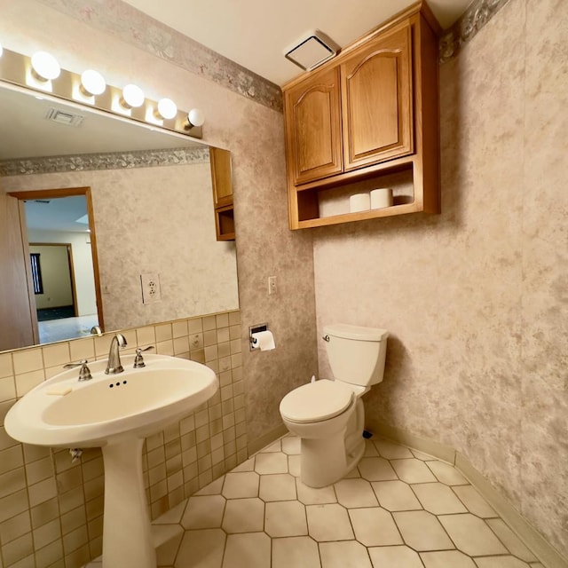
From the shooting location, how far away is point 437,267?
1.58 m

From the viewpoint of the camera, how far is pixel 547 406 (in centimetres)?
105

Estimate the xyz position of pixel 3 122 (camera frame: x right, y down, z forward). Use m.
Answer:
(-0.98, -0.56, 1.01)

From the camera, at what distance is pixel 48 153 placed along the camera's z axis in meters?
1.10

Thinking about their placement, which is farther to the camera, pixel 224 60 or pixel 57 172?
pixel 224 60

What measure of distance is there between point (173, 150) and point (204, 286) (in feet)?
2.30

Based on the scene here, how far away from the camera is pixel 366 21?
139cm

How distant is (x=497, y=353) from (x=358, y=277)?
2.81 ft

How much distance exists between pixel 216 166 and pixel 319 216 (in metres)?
0.83

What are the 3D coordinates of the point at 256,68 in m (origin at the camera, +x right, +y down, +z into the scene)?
(-0.16, -1.26, 1.68)

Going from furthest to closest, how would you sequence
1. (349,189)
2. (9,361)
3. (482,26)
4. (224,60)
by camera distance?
1. (349,189)
2. (224,60)
3. (482,26)
4. (9,361)

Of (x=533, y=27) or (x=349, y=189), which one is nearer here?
(x=533, y=27)

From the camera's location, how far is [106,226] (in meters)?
1.24

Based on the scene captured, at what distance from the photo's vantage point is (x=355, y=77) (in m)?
1.52

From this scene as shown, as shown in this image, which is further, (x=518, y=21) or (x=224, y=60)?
(x=224, y=60)

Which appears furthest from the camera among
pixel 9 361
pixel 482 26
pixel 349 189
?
pixel 349 189

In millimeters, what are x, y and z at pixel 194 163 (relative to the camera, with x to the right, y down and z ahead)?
(-465, -626, 1499)

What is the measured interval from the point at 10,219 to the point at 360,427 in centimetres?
198

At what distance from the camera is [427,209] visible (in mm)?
1413

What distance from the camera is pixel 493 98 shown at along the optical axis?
124cm

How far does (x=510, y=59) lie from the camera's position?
3.76ft

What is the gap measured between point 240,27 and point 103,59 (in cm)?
65

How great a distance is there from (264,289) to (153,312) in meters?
0.69
